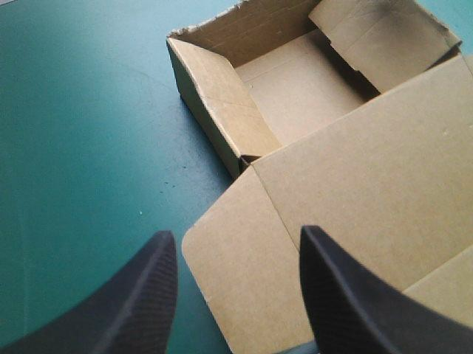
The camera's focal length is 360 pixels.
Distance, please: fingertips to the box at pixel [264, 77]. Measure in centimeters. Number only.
43.4
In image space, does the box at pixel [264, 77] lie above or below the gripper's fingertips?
above
